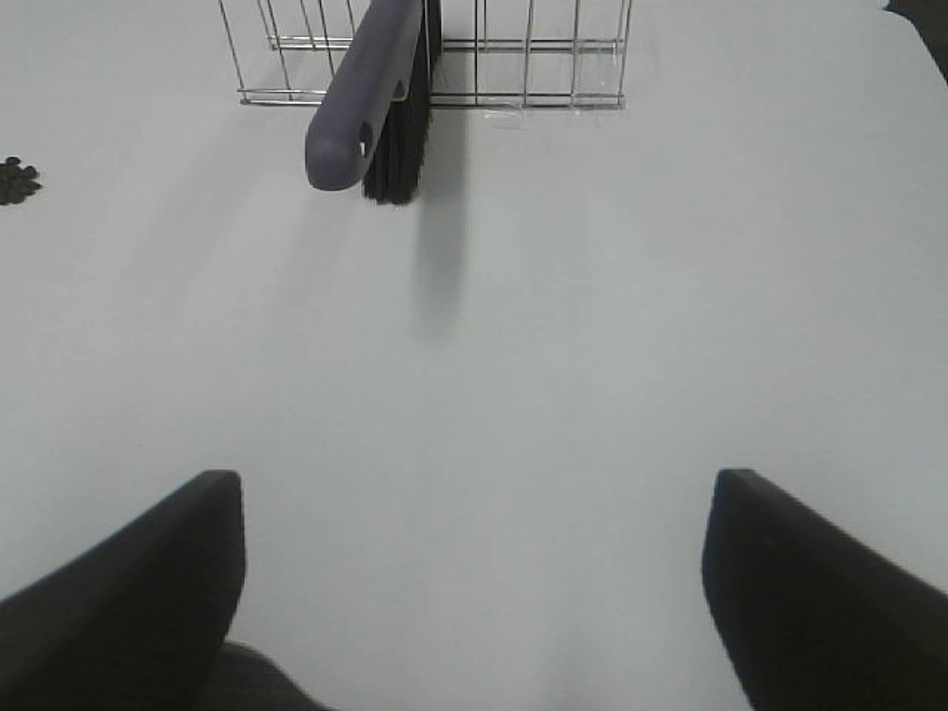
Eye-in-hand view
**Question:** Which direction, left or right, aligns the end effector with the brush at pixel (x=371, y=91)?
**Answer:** left

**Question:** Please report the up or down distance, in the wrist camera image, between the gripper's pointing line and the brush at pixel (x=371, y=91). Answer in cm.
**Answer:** 5.1 cm up

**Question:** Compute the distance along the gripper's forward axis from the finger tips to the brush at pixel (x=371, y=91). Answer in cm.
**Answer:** 28.8 cm

